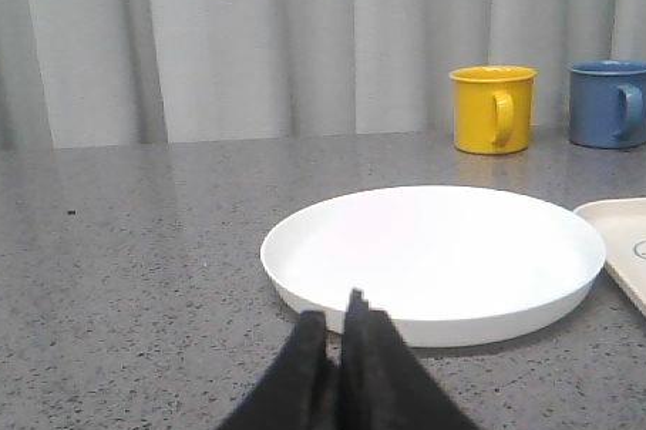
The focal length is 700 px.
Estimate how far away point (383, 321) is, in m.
0.12
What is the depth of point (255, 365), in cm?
31.2
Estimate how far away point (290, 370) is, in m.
0.10
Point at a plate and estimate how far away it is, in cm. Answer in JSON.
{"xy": [467, 266], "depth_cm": 39.9}
